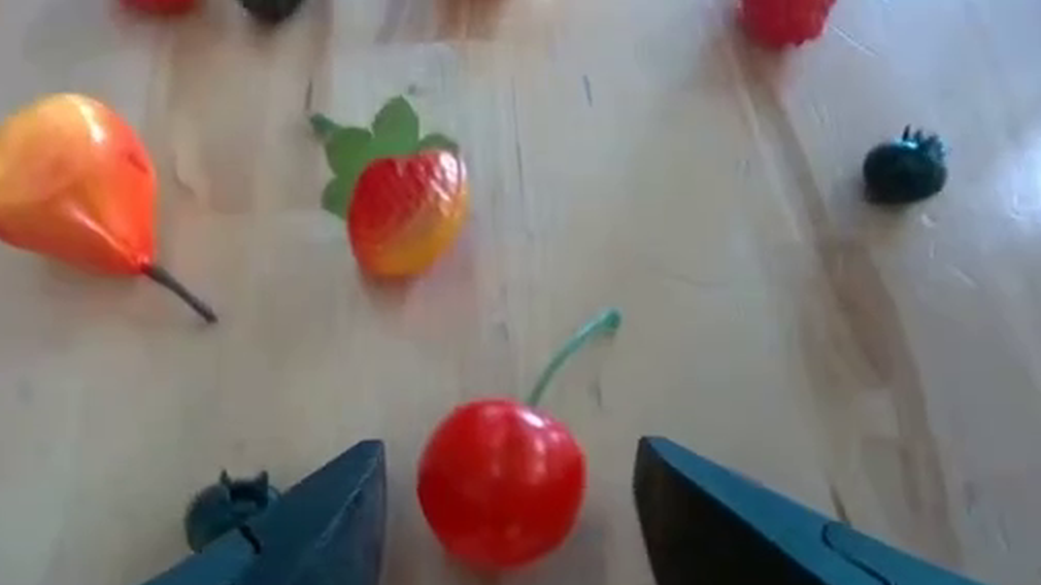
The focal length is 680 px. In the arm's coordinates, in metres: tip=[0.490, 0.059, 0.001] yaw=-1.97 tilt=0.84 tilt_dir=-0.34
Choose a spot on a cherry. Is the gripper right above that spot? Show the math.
Cherry: pixel (501, 483)
Where the gripper would land: (525, 474)
Error right in the image ≈ -0.003 m
Error up in the image ≈ -0.005 m
Image right, in the arm's axes = (cos(yaw), sin(yaw)) = (cos(-1.97), sin(-1.97)) = (-0.389, -0.921)
Image up, in the arm's axes = (-sin(yaw), cos(yaw)) = (0.921, -0.389)
Move = error right × image right + error up × image up = -0.003 × (-0.389, -0.921) + (-0.005) × (0.921, -0.389) = (-0.003, 0.005) m
Target = tip + move = (0.490, 0.059) + (-0.003, 0.005) = (0.487, 0.064) m
Length of the move = √((-0.003)² + 0.005²) = 0.006 m
Lined up (within 0.02 m)? 0.006 < 0.02, so yes
